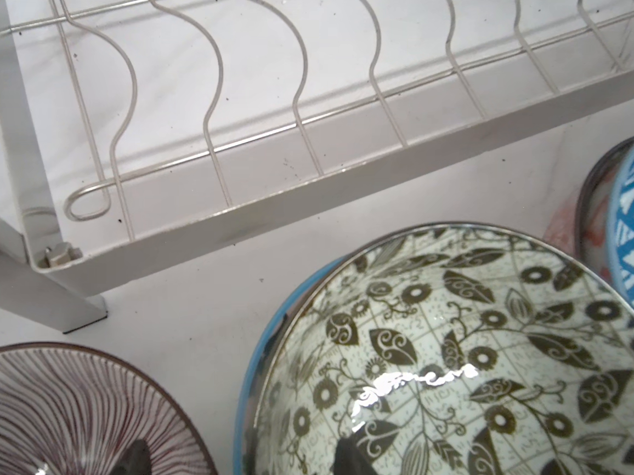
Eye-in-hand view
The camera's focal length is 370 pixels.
(1) The surface at 600,263 closer than 7 in to the lens?
Solution: Yes.
(2) I want to know how far the surface at 203,371 is from the camera. Give it in inches. Reply in plain English.
Solution: It's roughly 6 in from the lens.
(3) From the camera's point of view, which is nearer: the surface at 293,394 or the surface at 375,356? Reply in plain English.
Solution: I'd say the surface at 293,394.
(4) Along the viewing direction, how far away is the surface at 100,338? Give it in inches. Reply in plain English.
Solution: The surface at 100,338 sits about 6 in away.
